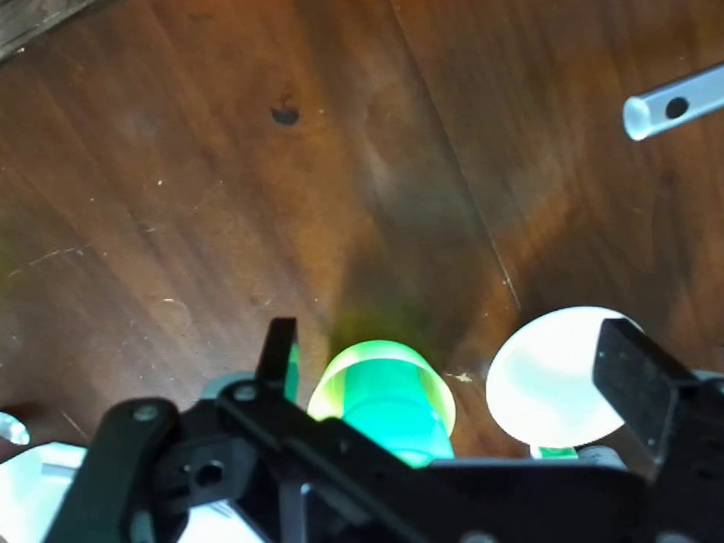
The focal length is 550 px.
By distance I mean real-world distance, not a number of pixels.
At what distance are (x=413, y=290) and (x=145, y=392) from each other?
0.250 m

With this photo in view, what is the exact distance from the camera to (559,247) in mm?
444

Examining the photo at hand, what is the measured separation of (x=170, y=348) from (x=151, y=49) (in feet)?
0.768

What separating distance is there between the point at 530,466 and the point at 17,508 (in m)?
0.588

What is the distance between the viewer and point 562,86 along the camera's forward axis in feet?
1.300

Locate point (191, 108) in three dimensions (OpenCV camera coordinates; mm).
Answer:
(-121, -115, 387)

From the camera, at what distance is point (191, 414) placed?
11.4 cm

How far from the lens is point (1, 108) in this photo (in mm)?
380

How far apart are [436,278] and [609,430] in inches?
7.93

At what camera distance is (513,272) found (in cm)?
45.1

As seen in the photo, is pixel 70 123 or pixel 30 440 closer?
pixel 70 123

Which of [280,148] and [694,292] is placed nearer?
[280,148]

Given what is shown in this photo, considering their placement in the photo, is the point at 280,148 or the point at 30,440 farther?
the point at 30,440

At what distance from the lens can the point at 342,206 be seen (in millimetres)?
421

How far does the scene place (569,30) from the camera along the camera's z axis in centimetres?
38.2

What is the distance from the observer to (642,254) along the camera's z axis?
0.451m

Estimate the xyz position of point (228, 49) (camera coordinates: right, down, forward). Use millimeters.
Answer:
(-91, -151, 374)
